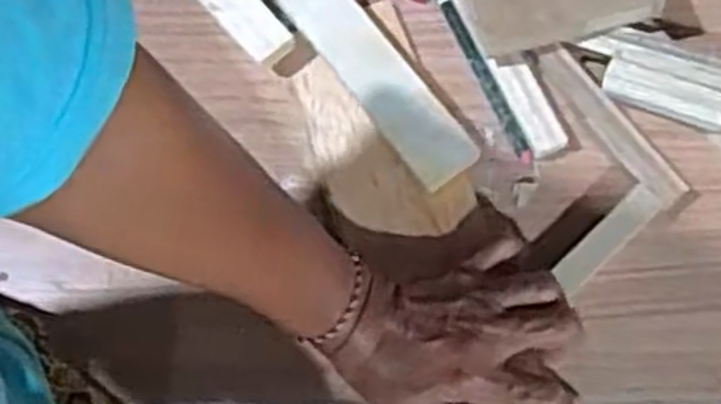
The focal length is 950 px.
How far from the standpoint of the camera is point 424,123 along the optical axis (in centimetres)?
49.6

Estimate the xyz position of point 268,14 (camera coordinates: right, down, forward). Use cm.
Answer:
(-5.1, -10.4, 51.5)

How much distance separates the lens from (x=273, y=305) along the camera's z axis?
15.83 inches

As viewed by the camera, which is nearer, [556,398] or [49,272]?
[556,398]

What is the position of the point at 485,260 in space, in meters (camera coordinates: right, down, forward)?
(0.062, 0.028, 0.474)

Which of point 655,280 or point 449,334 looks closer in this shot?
point 449,334

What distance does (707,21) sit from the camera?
539 mm

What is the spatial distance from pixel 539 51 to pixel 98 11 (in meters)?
0.31

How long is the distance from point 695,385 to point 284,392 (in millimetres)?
204

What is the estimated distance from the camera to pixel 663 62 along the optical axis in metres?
0.50

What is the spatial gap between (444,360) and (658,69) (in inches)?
7.69

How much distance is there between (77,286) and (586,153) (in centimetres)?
28.3

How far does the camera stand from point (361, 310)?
458 millimetres

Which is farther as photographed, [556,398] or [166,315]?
[166,315]

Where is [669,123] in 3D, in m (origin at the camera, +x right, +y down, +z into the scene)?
(0.168, -0.043, 0.518)

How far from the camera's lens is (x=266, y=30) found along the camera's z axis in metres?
0.51

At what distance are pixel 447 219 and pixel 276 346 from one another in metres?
0.11

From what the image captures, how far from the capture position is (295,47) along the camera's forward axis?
527 mm

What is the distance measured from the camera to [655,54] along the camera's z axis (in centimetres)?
50.5

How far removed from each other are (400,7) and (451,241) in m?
0.14

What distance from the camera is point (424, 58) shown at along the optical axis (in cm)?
53.5
